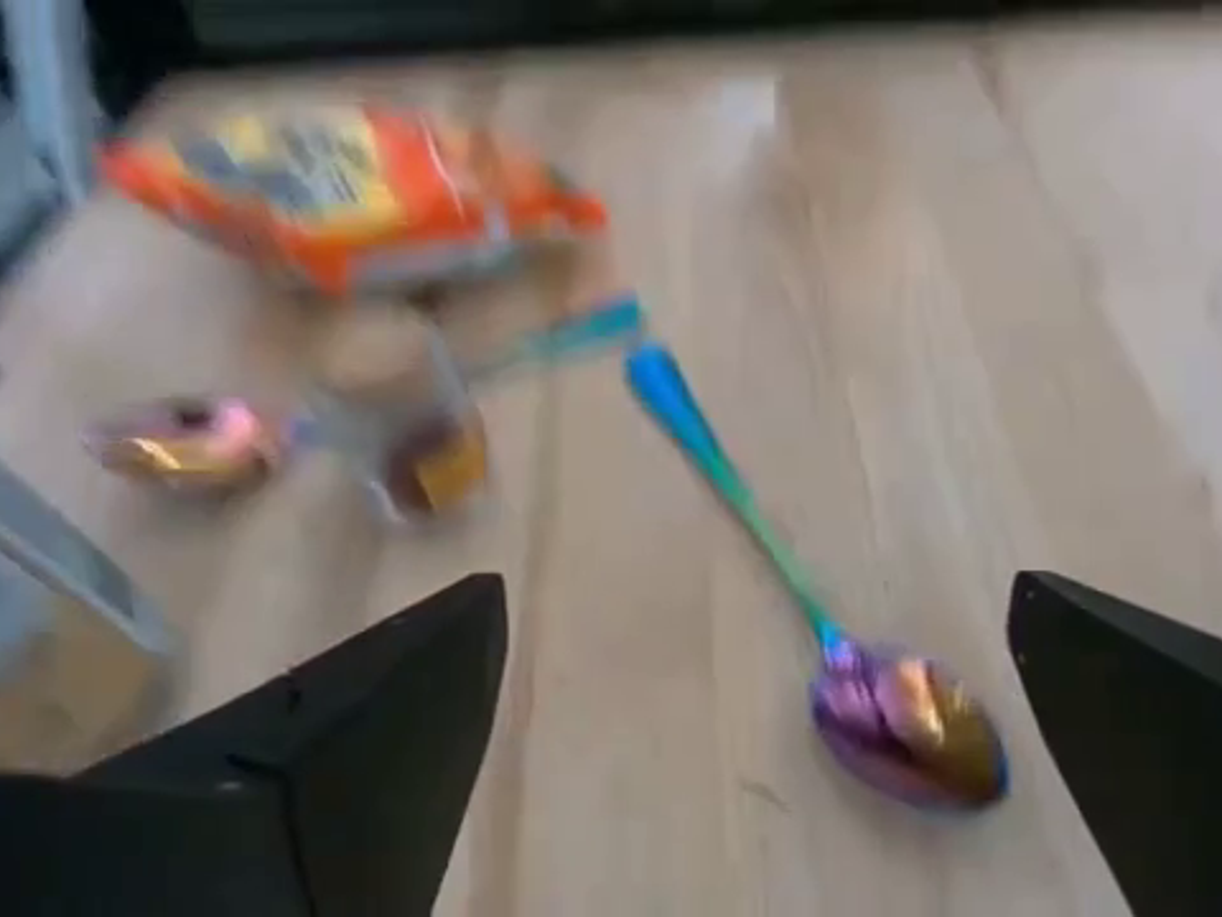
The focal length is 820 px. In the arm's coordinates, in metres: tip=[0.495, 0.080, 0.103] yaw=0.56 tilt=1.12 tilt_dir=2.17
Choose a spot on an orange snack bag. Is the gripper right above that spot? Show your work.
Orange snack bag: at (370, 199)
Going straight down, the gripper lands at: (763, 847)
Error right in the picture ≈ -0.111 m
Error up in the picture ≈ 0.176 m
Picture right, in the arm's axes = (cos(yaw), sin(yaw)) = (cos(0.56), sin(0.56)) = (0.847, 0.531)
Picture up, in the arm's axes = (-sin(yaw), cos(yaw)) = (-0.531, 0.847)
Move = error right × picture right + error up × picture up = -0.111 × (0.847, 0.531) + 0.176 × (-0.531, 0.847) = (-0.187, 0.090) m
Target = tip + move = (0.495, 0.080) + (-0.187, 0.090) = (0.308, 0.170) m
Distance to move = √((-0.187)² + 0.090²) = 0.208 m
Lined up (within 0.02 m)? 0.208 ≥ 0.02, so no
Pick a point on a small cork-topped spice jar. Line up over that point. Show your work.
Small cork-topped spice jar: at (398, 419)
Going straight down, the gripper lands at: (763, 847)
Error right in the picture ≈ -0.085 m
Error up in the picture ≈ 0.089 m
Picture right, in the arm's axes = (cos(yaw), sin(yaw)) = (cos(0.56), sin(0.56)) = (0.847, 0.531)
Picture up, in the arm's axes = (-sin(yaw), cos(yaw)) = (-0.531, 0.847)
Move = error right × picture right + error up × picture up = -0.085 × (0.847, 0.531) + 0.089 × (-0.531, 0.847) = (-0.119, 0.030) m
Target = tip + move = (0.495, 0.080) + (-0.119, 0.030) = (0.376, 0.110) m
Distance to move = √((-0.119)² + 0.030²) = 0.123 m
Lined up before the move (within 0.02 m)? 0.123 ≥ 0.02, so no
